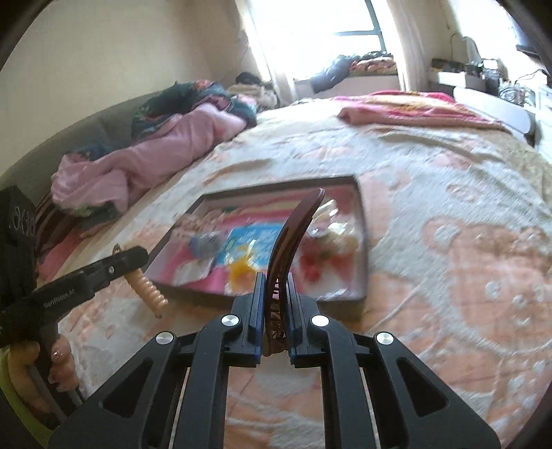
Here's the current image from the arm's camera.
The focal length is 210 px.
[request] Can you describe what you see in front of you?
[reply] A dark, curved, elongated item is held between black gripper fingers above a patterned bed with an open box of colourful items, while another gripper at the left holds a tan item.
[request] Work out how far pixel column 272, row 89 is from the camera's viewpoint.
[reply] 216.0 cm
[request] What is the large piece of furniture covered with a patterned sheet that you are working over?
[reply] Bed
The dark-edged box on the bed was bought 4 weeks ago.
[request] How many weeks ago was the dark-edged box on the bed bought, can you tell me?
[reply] It was bought 4 weeks ago.
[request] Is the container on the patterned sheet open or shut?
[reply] It is open at the top.
